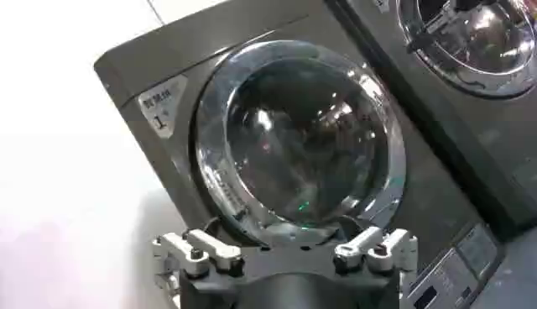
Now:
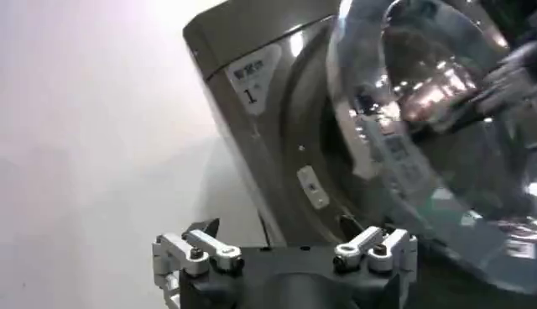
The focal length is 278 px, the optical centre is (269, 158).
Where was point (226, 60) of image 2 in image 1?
[136, 91]
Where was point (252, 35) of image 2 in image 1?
[159, 68]
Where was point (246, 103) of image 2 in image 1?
[156, 128]
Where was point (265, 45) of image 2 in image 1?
[172, 77]
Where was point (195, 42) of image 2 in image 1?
[106, 76]
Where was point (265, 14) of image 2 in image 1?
[170, 50]
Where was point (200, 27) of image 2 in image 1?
[111, 63]
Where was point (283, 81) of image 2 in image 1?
[189, 107]
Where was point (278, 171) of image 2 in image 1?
[189, 186]
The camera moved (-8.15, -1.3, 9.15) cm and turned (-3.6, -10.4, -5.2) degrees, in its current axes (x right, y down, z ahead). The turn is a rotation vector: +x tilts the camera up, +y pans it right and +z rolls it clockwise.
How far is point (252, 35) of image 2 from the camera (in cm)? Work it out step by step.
Same point in image 1: (159, 68)
Lens distortion: small
Without the rotation = (159, 68) rotated by (3.6, 10.4, 5.2) degrees = (221, 46)
Parallax in x = 221 − 252 = -31 px
Pixels from centre = 221 − 269 = -48 px
Depth = (focal length × move right − pixels from centre × move ahead) ÷ parallax = (278 × (-8.15) − (-48) × 9.15) ÷ (-31) = (-2265.7 − (-439.2)) ÷ (-31) = -1826.5 ÷ (-31) = 58.9 cm
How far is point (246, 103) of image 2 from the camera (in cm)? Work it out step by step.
Same point in image 1: (156, 128)
Lens distortion: small
Without the rotation = (156, 128) rotated by (3.6, 10.4, 5.2) degrees = (214, 105)
Parallax in x = 214 − 246 = -32 px
Pixels from centre = 214 − 269 = -55 px
Depth = (focal length × move right − pixels from centre × move ahead) ÷ parallax = (278 × (-8.15) − (-55) × 9.15) ÷ (-32) = (-2265.7 − (-503.25)) ÷ (-32) = -1762.45 ÷ (-32) = 55.1 cm
